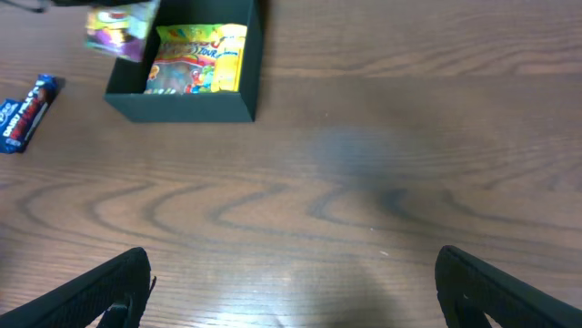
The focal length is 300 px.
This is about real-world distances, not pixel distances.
Q1. Next, the distance between point (x=145, y=166) and point (x=412, y=166). Reply in plain English.
A1. My estimate is 386 mm.

Q2. Camera-to-point (x=364, y=156) range? Reply in plain English.
A2. Estimated at 412 mm.

Q3. Tell me the distance between point (x=364, y=156) and point (x=28, y=239). Reply in plain English.
A3. ~495 mm

Q4. Please report the distance between the lens and point (x=452, y=142). Reply in plain English.
A4. About 406 mm from the camera.

Q5. What is the direct line distance between point (x=452, y=142) and point (x=491, y=126)? Reply in plain English.
A5. My estimate is 61 mm.

